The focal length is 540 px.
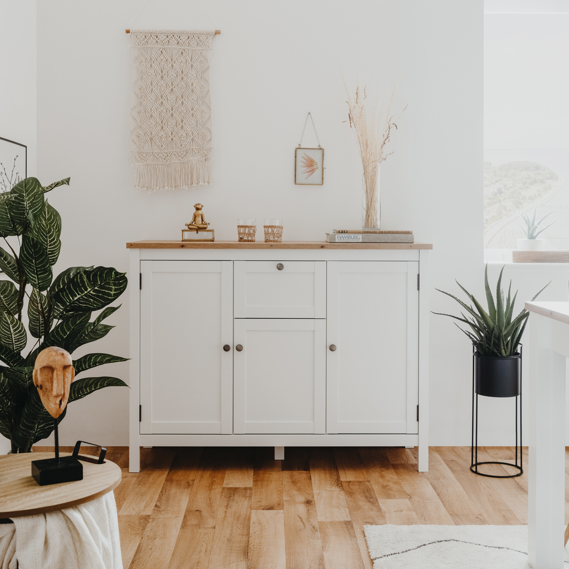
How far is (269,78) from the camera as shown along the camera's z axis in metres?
2.81

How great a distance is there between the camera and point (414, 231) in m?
2.87

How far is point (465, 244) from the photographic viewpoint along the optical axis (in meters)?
2.86

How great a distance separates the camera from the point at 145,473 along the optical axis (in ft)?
8.20

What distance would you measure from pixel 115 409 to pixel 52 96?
169 cm

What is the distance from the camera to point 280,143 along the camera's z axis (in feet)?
9.30

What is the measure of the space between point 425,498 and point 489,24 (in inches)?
99.7

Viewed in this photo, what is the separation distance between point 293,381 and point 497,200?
1603mm

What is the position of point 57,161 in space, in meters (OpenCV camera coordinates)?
(-1.20, -0.65, 2.83)

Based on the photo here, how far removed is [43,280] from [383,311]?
147cm

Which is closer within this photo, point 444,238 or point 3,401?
point 3,401

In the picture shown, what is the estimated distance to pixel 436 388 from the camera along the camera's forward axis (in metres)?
2.90

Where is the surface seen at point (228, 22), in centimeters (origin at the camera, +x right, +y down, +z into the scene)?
(-29, -136, 279)

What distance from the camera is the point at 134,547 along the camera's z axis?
72.6 inches

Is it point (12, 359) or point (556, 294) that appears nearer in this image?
point (12, 359)

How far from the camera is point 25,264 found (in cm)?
159

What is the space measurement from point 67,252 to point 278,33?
5.25 feet

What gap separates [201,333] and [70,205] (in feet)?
3.46

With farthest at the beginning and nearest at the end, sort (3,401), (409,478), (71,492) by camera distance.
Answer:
(409,478) > (3,401) > (71,492)

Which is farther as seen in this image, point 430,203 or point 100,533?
point 430,203

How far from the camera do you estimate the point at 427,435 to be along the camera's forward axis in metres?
2.50

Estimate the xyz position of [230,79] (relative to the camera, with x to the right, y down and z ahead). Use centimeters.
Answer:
(-28, -108, 281)

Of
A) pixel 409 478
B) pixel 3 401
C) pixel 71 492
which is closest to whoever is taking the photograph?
pixel 71 492
